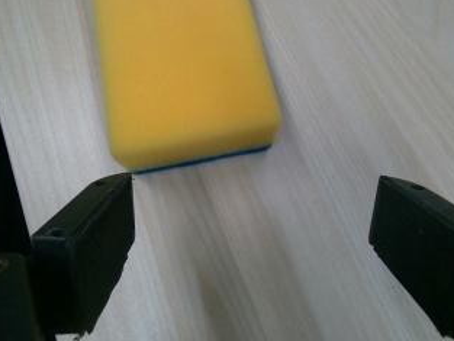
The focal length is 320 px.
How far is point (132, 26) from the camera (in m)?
0.136
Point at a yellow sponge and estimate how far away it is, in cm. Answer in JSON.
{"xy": [193, 112], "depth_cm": 12.6}
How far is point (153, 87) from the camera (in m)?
0.128
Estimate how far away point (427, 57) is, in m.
0.172
